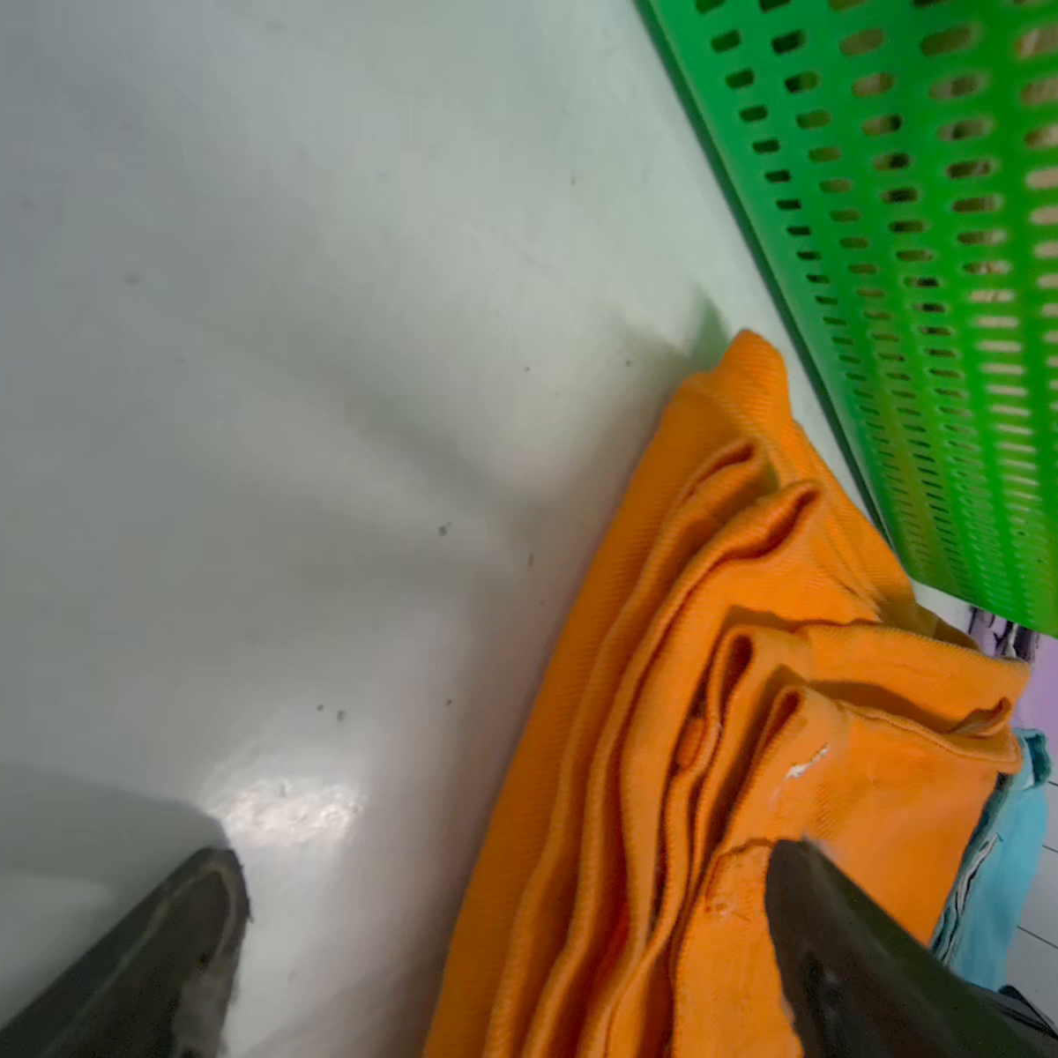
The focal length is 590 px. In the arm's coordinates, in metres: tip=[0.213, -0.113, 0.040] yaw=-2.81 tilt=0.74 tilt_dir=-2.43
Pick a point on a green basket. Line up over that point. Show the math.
Green basket: pixel (1006, 178)
Where the gripper would land: (379, 781)
Gap right in the picture ≈ 0.096 m
Gap up in the picture ≈ 0.103 m
Picture right, in the arm's axes = (cos(yaw), sin(yaw)) = (cos(-2.81), sin(-2.81)) = (-0.946, -0.326)
Picture up, in the arm's axes = (-sin(yaw), cos(yaw)) = (0.326, -0.946)
Move = gap right × picture right + gap up × picture up = 0.096 × (-0.946, -0.326) + 0.103 × (0.326, -0.946) = (-0.057, -0.129) m
New position = tip + move = (0.213, -0.113) + (-0.057, -0.129) = (0.156, -0.242) m
Length of the move = √((-0.057)² + (-0.129)²) = 0.141 m
Lined up before moving (within 0.02 m)? 0.141 ≥ 0.02, so no
